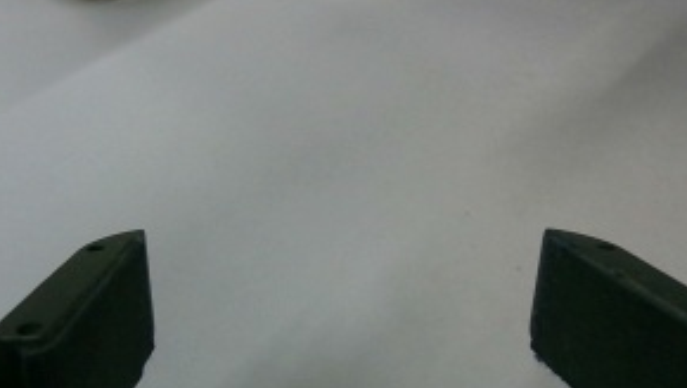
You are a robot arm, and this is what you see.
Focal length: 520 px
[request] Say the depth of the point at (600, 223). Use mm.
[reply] roughly 173 mm
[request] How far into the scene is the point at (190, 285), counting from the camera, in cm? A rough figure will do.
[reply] roughly 15 cm
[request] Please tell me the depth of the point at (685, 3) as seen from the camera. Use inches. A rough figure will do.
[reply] roughly 10 in
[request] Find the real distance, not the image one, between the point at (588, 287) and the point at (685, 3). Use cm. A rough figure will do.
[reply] roughly 24 cm
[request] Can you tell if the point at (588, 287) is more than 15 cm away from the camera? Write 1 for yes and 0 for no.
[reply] 0
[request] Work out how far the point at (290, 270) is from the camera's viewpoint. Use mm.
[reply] roughly 152 mm
